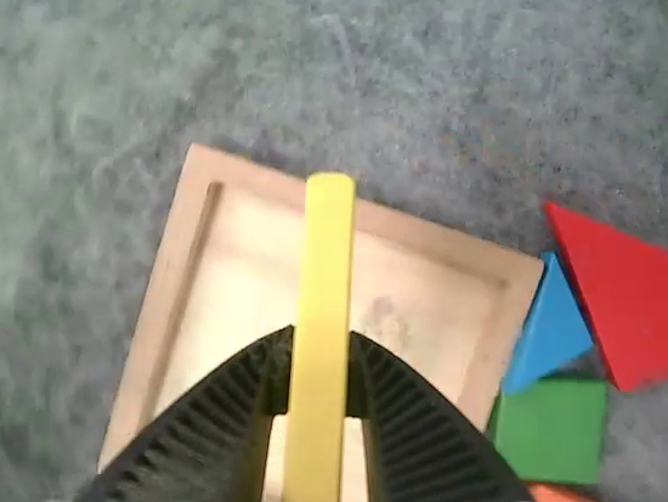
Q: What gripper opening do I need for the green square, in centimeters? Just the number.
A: 3.5
